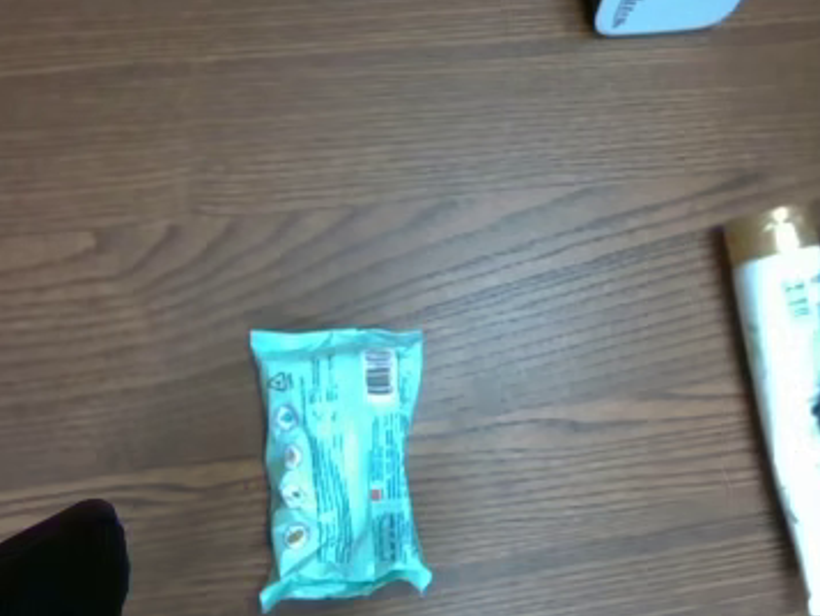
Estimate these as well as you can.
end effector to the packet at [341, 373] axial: 24 centimetres.
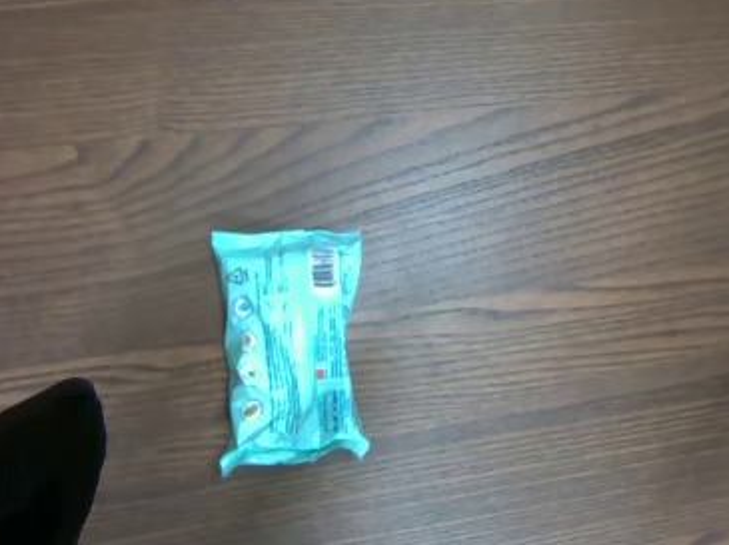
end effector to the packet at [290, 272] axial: 24 centimetres.
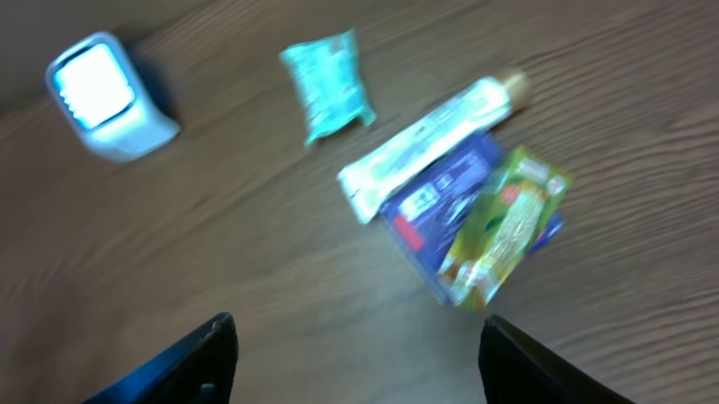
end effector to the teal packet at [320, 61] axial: 38 centimetres.
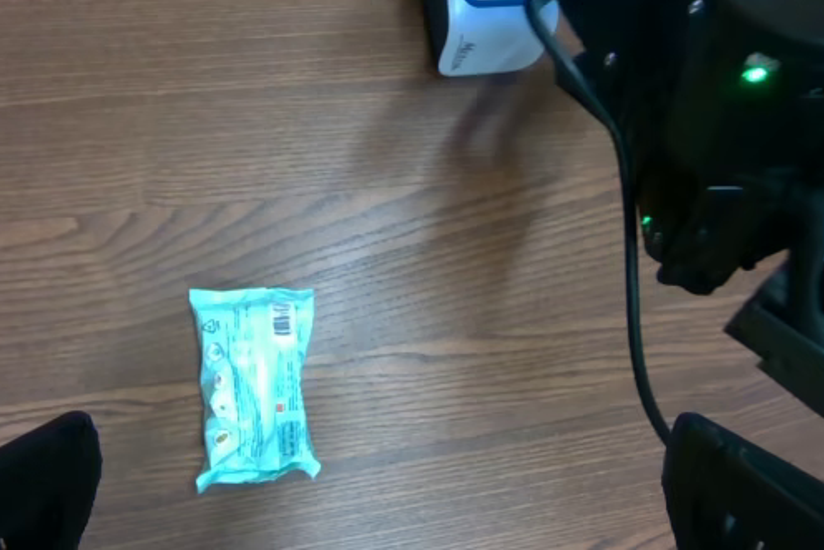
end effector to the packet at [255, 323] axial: 24 centimetres.
